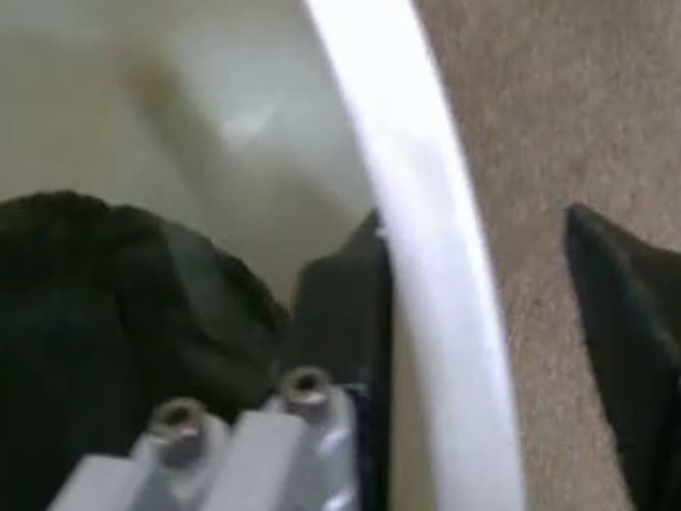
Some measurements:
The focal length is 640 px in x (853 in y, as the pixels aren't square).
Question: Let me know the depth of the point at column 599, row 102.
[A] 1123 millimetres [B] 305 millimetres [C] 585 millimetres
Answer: B

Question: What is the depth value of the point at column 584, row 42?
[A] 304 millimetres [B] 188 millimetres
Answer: A

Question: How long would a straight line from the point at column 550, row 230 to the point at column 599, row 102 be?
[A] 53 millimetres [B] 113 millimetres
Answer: A

